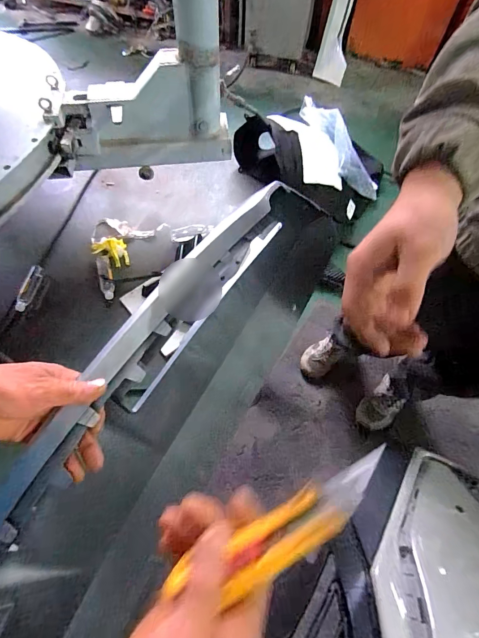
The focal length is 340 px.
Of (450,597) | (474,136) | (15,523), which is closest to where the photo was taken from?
(474,136)

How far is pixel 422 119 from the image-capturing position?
27.5 cm

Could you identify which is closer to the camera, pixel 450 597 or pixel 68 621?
pixel 68 621

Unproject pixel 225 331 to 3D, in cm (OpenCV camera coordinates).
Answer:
(-2.3, 1.8, 55.2)

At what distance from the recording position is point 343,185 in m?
1.616

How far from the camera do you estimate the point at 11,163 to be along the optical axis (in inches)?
42.76

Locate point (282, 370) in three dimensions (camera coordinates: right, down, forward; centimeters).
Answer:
(15.5, 18.0, 125.9)

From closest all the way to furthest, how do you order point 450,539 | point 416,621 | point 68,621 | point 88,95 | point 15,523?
point 15,523 < point 68,621 < point 416,621 < point 450,539 < point 88,95

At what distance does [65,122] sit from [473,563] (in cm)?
196.2

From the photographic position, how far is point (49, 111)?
47.39 inches

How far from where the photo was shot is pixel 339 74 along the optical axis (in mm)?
2268

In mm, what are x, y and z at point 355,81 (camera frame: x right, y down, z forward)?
(798, -1646, 2310)

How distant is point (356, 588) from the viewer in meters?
0.582

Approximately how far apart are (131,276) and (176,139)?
0.639 m

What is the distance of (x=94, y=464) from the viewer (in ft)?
1.127

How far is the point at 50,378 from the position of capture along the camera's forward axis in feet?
1.086

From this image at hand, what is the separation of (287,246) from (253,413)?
76.3 centimetres

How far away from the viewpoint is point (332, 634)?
0.559 metres

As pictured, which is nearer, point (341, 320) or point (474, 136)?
point (474, 136)

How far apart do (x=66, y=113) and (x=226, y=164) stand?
772mm

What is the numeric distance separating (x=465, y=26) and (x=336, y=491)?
0.389m

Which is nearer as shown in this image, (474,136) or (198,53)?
(474,136)

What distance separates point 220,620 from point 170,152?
148.5 cm
